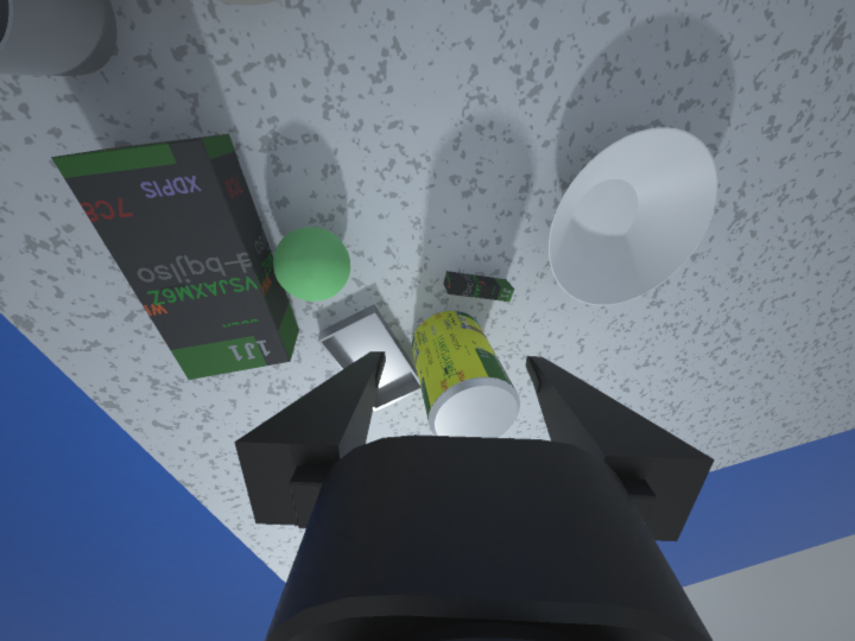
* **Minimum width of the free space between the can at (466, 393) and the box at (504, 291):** 1.0 inches
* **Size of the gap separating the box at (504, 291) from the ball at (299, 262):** 3.4 inches
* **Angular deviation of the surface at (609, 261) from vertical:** 46 degrees
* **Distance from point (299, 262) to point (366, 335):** 4.6 inches
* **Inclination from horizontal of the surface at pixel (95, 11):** 86 degrees
